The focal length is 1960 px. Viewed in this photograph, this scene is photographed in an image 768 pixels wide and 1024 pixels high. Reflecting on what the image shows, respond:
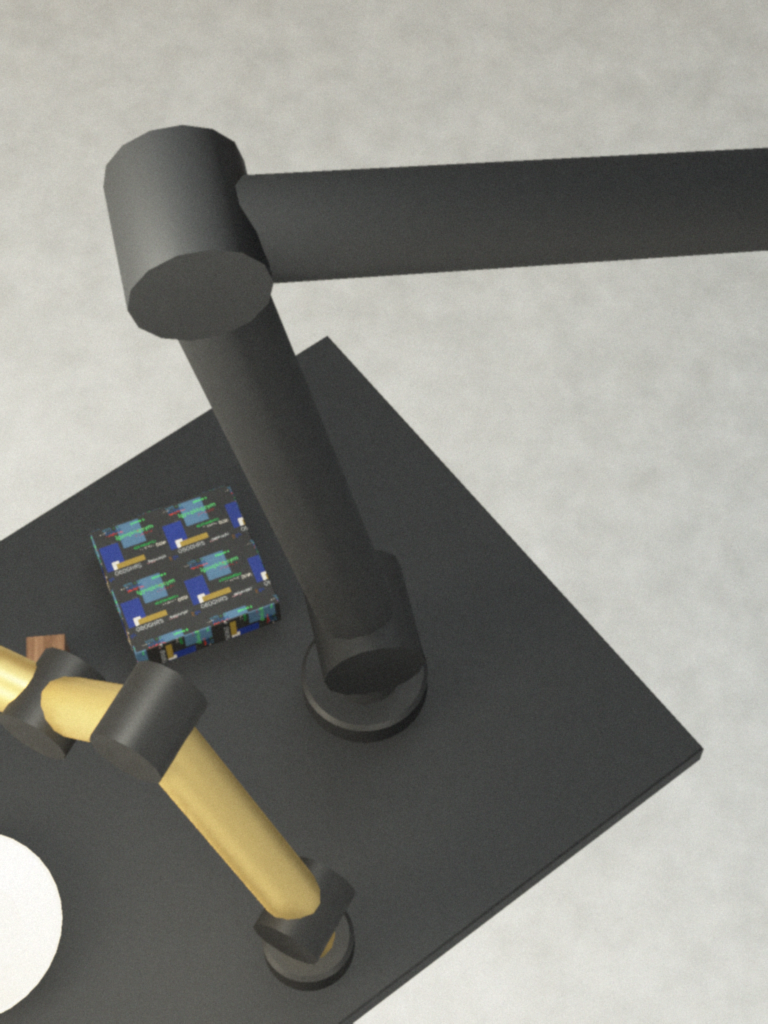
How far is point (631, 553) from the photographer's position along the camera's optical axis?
2.829m

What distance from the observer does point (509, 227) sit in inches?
47.70

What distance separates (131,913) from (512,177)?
0.807m

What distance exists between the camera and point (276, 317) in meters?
1.273

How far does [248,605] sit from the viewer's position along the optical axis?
5.971ft

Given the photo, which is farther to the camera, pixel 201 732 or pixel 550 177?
pixel 201 732

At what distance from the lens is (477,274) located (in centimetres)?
307.5

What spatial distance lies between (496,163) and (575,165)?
0.050 meters

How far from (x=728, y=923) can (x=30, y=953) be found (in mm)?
1162

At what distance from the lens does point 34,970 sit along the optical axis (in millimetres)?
1671

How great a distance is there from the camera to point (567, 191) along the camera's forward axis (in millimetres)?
1220

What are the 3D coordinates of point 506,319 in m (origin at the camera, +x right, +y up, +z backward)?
(0.189, 0.297, -3.032)

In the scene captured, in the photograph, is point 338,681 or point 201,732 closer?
point 338,681

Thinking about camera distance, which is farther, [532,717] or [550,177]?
[532,717]

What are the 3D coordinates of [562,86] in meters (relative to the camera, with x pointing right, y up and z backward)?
(0.297, 0.707, -3.264)

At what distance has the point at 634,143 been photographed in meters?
3.203

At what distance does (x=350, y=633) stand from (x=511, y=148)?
5.645ft

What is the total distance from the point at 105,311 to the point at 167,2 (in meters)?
0.648

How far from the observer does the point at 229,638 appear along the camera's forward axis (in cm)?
184.5

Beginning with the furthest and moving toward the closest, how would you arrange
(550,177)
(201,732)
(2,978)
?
(201,732)
(2,978)
(550,177)

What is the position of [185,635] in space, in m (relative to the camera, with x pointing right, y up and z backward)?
(-0.183, -0.114, -1.806)

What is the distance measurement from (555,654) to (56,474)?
1257 mm

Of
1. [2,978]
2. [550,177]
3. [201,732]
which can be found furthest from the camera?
[201,732]
